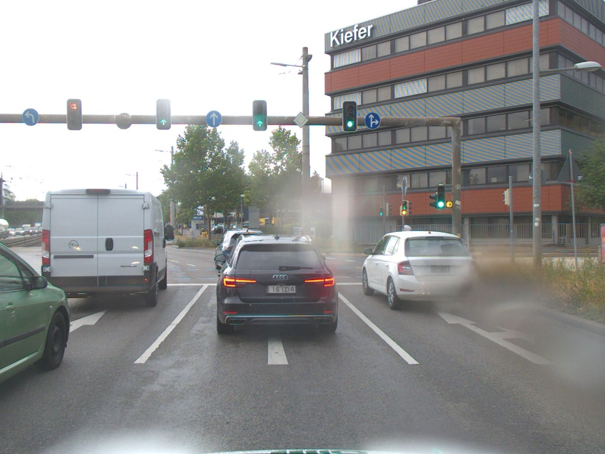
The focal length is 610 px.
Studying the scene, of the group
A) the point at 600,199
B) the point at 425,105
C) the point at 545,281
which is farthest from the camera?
the point at 425,105

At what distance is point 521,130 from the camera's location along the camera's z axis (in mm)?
48233

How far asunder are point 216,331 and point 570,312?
6.17 m

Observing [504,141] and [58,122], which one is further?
[504,141]

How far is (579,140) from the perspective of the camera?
4914cm

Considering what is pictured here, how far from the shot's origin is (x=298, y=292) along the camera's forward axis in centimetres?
806

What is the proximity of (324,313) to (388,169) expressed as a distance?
4936 centimetres

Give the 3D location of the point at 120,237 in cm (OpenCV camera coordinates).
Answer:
(-334, 18, 1112)

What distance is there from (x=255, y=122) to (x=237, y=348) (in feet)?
49.0

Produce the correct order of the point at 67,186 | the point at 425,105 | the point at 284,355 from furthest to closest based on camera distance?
the point at 425,105 > the point at 67,186 > the point at 284,355

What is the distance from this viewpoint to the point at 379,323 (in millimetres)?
9943

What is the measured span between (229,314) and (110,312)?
4247 mm

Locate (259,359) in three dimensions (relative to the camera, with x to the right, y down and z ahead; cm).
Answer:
(-56, 163, 788)

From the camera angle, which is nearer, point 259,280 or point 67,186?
point 259,280

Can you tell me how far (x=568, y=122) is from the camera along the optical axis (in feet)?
185

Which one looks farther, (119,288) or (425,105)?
(425,105)

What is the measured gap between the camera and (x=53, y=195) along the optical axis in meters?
11.0

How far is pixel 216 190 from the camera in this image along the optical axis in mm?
51041

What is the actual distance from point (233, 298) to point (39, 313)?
271 cm

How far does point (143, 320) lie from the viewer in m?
10.4

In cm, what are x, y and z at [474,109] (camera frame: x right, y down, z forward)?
(1419, -924, 5072)

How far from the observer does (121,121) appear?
21716 mm

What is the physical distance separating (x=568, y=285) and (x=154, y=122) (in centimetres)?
1555
